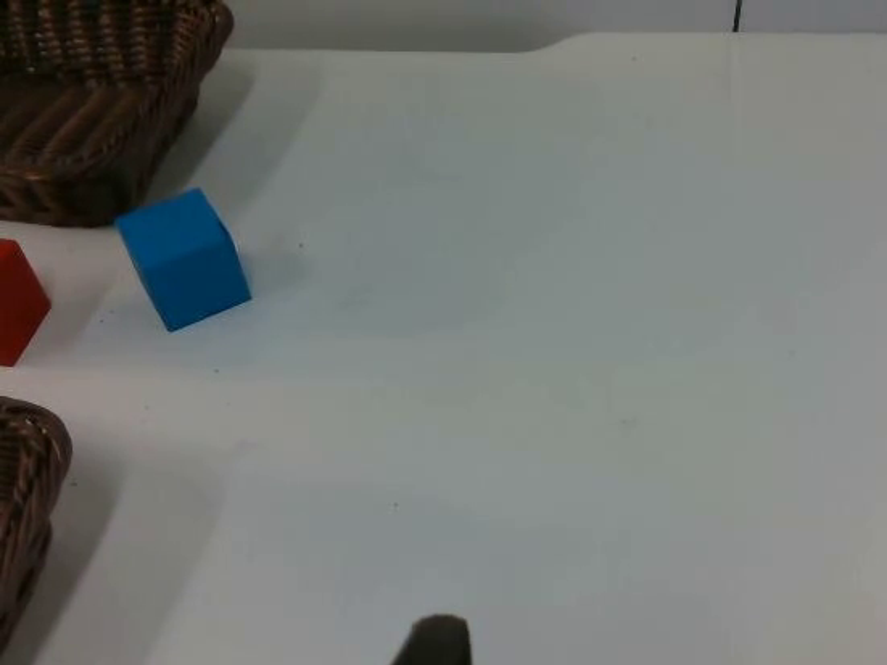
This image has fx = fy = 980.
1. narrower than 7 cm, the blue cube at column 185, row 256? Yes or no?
yes
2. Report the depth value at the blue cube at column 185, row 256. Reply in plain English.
Measured from the camera, the blue cube at column 185, row 256 is 52.1 cm away.
